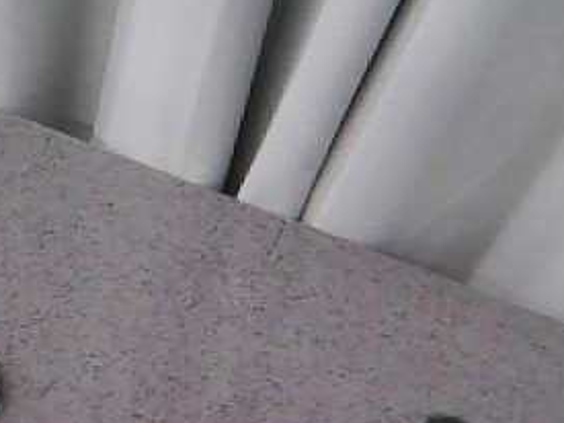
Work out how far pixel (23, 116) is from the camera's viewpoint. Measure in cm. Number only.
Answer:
65.4
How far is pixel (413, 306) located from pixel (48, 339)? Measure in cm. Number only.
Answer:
21.6
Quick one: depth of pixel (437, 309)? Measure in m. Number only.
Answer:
0.605
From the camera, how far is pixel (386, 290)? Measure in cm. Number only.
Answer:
60.5
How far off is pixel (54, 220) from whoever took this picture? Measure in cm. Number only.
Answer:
57.8
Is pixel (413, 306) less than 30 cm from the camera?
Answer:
no
